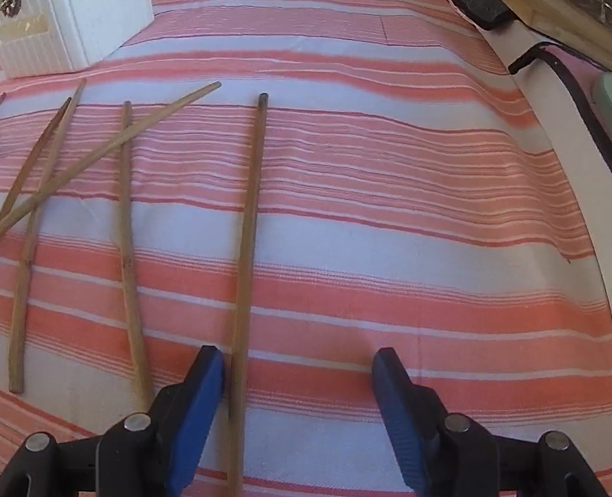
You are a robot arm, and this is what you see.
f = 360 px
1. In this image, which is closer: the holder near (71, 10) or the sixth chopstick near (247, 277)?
The sixth chopstick
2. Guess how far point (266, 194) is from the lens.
0.163 meters
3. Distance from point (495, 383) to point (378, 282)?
0.063 meters
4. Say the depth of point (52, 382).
0.107 meters
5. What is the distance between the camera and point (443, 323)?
0.131 meters
